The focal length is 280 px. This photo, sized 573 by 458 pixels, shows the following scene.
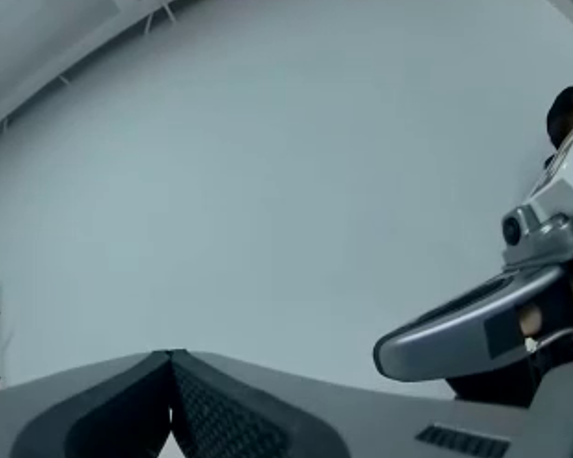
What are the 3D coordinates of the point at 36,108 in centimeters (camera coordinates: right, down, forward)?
(-153.2, -81.2, 118.3)

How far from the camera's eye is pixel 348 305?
88.2 centimetres

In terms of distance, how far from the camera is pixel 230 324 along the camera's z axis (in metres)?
0.870

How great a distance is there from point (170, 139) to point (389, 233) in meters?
0.889

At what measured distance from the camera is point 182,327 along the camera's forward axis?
865 mm

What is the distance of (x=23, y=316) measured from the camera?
843mm

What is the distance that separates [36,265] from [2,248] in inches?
12.80

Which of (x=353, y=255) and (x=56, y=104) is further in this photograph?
(x=56, y=104)

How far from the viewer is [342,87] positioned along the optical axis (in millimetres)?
1087

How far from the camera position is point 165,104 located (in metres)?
1.114

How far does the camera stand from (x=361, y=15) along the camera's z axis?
1.203m

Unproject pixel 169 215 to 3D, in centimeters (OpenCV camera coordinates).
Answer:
(-42.7, -5.0, 97.0)

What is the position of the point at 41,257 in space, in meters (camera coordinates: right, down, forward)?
(-1.080, 0.154, 0.923)

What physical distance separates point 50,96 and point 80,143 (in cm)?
60.3

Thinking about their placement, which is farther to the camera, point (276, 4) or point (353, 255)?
point (276, 4)

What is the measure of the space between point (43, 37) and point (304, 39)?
1.501 metres

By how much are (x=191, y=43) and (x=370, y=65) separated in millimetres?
870

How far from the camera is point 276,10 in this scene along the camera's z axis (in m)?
1.242

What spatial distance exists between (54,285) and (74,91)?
1171 mm

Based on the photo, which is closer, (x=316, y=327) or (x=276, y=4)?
(x=316, y=327)

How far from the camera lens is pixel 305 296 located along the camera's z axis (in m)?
0.894
